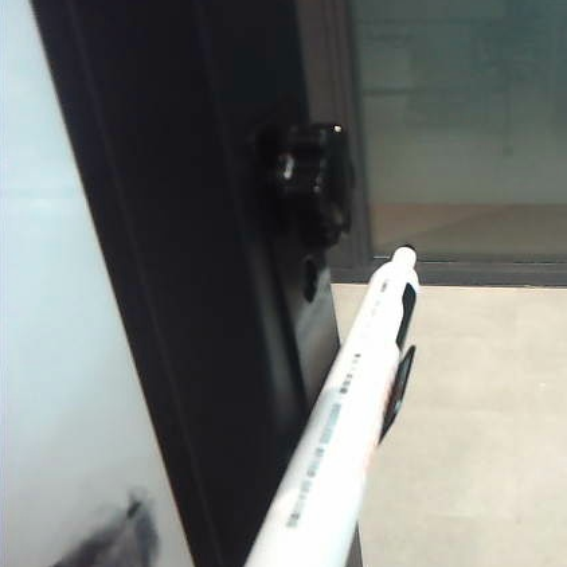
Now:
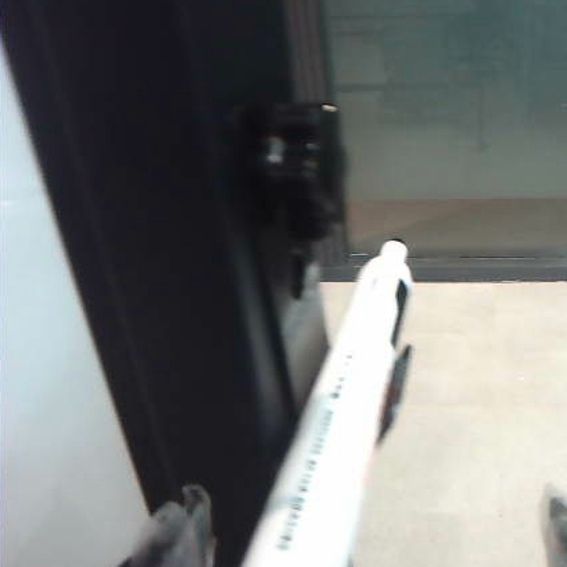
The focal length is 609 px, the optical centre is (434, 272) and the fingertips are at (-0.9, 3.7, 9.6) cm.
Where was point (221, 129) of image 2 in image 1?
[240, 148]
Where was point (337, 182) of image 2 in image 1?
[348, 193]
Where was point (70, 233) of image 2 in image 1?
[105, 235]
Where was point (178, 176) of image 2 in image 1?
[202, 190]
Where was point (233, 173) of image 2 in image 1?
[250, 188]
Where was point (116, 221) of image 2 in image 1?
[147, 227]
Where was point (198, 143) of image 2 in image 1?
[219, 161]
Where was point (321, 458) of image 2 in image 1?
[328, 447]
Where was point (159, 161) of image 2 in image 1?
[186, 176]
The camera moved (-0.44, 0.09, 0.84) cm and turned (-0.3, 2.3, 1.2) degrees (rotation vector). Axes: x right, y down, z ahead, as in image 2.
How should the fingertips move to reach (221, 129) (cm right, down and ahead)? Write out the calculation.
In image 1: (240, 148)
Lens distortion: small
With the camera's turn undone = (240, 148) rotated by (0.3, -2.3, -1.2) degrees = (210, 147)
Parallax in y = 147 − 129 = 18 px
Pixels from centre = 147 − 272 = -125 px
Depth = (focal length × move down − pixels from centre × move ahead) ÷ parallax = (609 × 0.09 − (-125) × 0.84) ÷ 18 = (54.81 − (-105)) ÷ 18 = 159.81 ÷ 18 = 8.9 cm
Right of the camera = (x − centre x) × depth ÷ focal length = (221 − 434) × 8.9 ÷ 609 = -3.1 cm
Down from the camera = (y − centre y) × depth ÷ focal length = (129 − 272) × 8.9 ÷ 609 = -2.1 cm
Offset = (right, down, depth) − fingertips = (-3.1, -2.1, 8.9) − (-0.9, 3.7, 9.6) = (-2.2, -5.8, -0.7) cm
If I closed now, would that point be between the fingertips? no
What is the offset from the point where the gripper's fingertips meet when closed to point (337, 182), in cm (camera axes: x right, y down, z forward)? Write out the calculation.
In image 1: (348, 193)
Lens distortion: small
With the camera's turn undone = (348, 193) rotated by (0.3, -2.3, -1.2) degrees = (321, 191)
Parallax in x = 321 − 337 = -16 px
Pixels from centre = 321 − 434 = -113 px
Depth = (focal length × move right − pixels from centre × move ahead) ÷ parallax = (609 × (-0.44) − (-113) × 0.84) ÷ (-16) = (-267.96 − (-94.92)) ÷ (-16) = -173.04 ÷ (-16) = 10.8 cm
Right of the camera = (x − centre x) × depth ÷ focal length = (337 − 434) × 10.8 ÷ 609 = -1.7 cm
Down from the camera = (y − centre y) × depth ÷ focal length = (182 − 272) × 10.8 ÷ 609 = -1.6 cm
Offset = (right, down, depth) − fingertips = (-1.7, -1.6, 10.8) − (-0.9, 3.7, 9.6) = (-0.8, -5.3, 1.2) cm
If I closed now, would that point be between the fingertips? no
